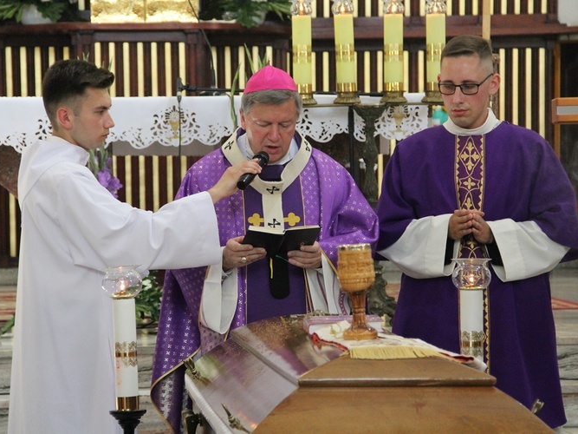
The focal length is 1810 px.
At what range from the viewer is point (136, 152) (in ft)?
37.0

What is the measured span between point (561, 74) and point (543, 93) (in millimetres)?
403

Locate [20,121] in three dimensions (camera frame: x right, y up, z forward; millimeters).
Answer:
(-1463, 517, 9846)

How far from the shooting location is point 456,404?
385 cm

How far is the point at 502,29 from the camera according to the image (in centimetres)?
1712

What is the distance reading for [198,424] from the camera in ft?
18.6

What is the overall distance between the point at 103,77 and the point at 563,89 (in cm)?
1203

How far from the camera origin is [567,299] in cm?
1294

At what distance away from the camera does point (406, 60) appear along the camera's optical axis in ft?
57.1

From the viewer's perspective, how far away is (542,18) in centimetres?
1735

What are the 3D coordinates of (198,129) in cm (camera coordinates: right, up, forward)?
(-50, 48, 994)

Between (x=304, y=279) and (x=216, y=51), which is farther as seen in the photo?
(x=216, y=51)

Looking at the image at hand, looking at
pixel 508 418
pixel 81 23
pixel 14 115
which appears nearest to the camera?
pixel 508 418

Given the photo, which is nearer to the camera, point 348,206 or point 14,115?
point 348,206

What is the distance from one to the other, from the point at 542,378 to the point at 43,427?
1.85m

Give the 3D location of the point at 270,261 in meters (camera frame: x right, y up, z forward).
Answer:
(-0.07, -0.16, 6.48)

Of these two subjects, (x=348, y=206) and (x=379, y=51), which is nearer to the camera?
(x=348, y=206)

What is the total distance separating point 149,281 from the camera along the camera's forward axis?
406 inches

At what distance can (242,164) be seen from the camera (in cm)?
608

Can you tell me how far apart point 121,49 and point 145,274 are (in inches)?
348

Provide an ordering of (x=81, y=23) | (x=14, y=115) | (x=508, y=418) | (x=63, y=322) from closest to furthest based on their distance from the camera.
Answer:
(x=508, y=418)
(x=63, y=322)
(x=14, y=115)
(x=81, y=23)

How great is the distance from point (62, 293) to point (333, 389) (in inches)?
86.3

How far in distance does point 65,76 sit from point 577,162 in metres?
11.9
